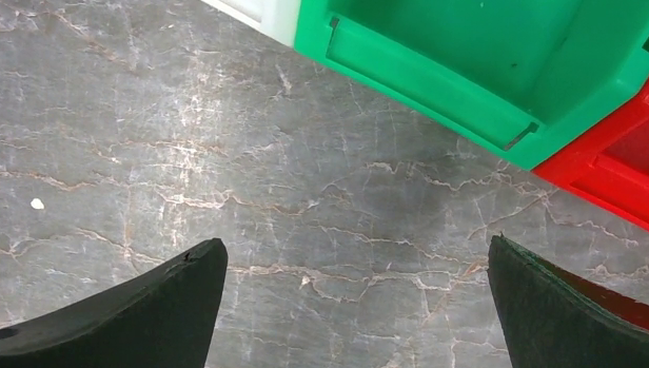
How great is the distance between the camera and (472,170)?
0.234 m

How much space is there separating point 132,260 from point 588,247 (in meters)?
0.256

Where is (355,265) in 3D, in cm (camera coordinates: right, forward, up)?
(1.8, 25.3, -4.5)

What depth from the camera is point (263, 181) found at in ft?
0.820

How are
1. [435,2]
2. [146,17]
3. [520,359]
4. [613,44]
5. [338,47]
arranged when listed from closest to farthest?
[520,359]
[613,44]
[338,47]
[435,2]
[146,17]

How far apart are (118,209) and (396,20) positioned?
0.182 metres

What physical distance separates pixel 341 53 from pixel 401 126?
0.190 feet

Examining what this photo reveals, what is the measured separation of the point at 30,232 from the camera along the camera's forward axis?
273 millimetres

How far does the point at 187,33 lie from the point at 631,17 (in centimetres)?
19.8

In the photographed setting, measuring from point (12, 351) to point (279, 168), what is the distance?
18.7 cm

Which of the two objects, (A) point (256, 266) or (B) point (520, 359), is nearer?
(B) point (520, 359)

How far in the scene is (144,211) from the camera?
0.859ft

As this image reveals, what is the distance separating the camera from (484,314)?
0.819ft

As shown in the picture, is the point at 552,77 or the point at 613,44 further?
the point at 552,77

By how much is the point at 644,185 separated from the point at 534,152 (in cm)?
4.7

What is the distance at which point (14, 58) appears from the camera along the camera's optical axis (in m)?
0.253

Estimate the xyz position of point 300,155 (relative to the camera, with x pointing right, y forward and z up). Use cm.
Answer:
(-1.2, 24.4, 1.5)

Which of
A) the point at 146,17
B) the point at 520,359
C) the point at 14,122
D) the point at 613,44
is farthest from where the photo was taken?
the point at 14,122

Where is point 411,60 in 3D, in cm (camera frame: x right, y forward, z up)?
(3.6, 18.4, 5.0)

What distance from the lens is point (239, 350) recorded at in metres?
0.273

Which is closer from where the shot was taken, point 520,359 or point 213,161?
point 520,359

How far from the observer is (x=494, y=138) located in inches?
7.75

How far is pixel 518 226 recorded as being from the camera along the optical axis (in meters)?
0.237
